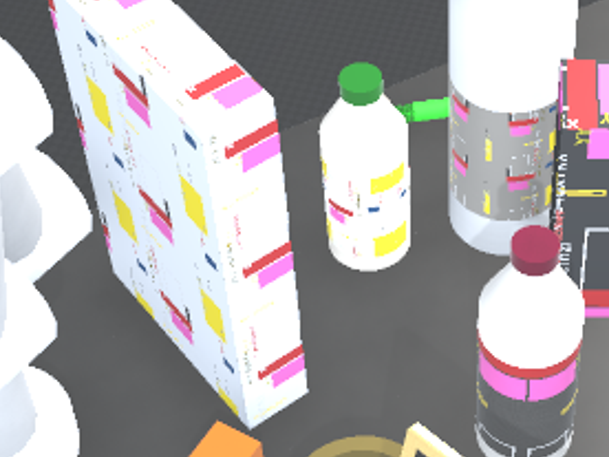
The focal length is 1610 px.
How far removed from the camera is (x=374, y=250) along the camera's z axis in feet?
3.97

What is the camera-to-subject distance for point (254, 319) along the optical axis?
1.06 metres

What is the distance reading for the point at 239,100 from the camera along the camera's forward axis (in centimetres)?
93.6

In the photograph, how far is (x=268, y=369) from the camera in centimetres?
110.8

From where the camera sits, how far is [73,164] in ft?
7.14

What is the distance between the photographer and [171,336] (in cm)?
119.5

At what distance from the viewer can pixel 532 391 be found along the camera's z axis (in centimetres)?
102.9

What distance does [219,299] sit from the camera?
3.428 ft
